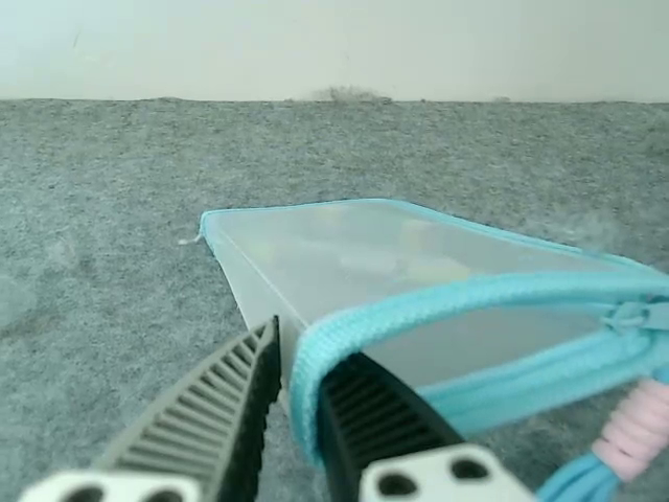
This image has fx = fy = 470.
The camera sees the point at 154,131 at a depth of 39.5cm.
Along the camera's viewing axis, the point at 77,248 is 29.3cm out.
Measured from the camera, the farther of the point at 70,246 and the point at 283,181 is the point at 283,181.
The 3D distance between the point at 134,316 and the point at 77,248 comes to 7.2cm.
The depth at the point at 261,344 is 11.2cm.
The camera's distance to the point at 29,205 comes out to 32.1cm.
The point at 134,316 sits 25.7cm from the camera.
